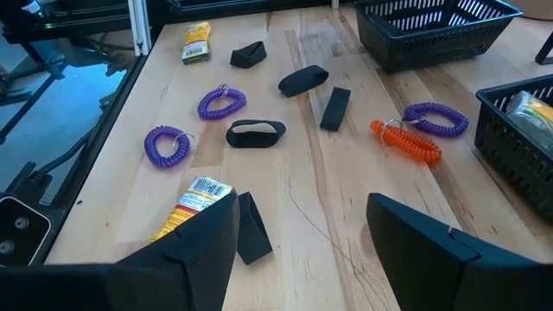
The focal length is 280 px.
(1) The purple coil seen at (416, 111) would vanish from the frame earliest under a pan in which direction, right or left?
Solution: Left.
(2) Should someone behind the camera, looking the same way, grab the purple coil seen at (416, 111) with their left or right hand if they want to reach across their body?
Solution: Left.
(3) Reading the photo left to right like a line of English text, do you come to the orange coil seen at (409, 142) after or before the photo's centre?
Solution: After.
